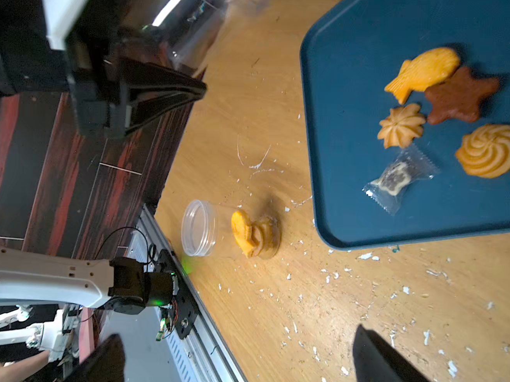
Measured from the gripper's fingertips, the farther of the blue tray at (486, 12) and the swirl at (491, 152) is the blue tray.
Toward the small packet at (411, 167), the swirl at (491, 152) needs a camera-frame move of 3.3 cm to the left, 0.6 cm down and 4.6 cm forward.
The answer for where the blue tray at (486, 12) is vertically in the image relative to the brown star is up.
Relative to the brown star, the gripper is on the left.
